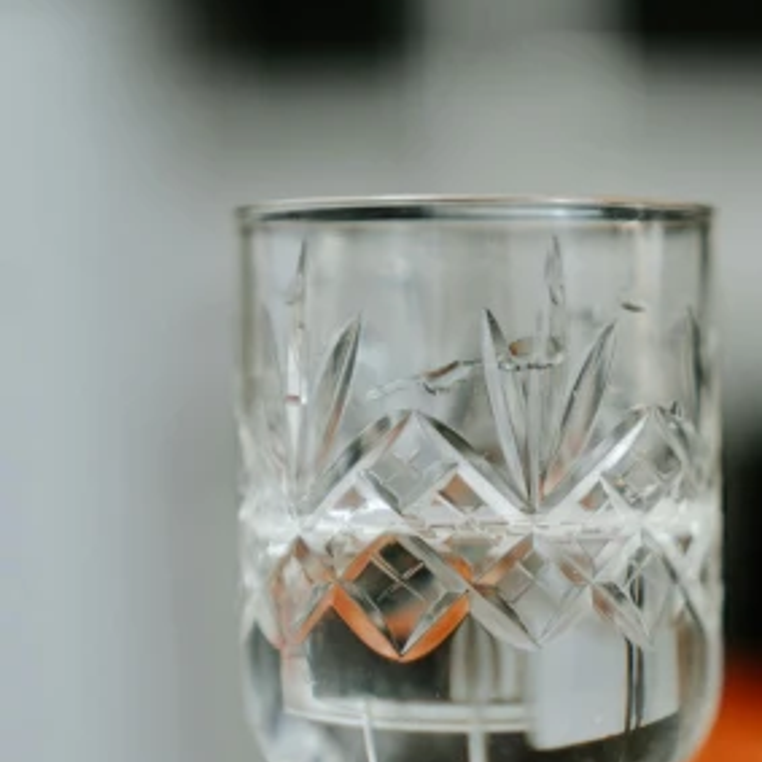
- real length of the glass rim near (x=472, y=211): 2 inches
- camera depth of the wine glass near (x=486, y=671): 21 inches
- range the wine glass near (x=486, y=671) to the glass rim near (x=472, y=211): 2 inches
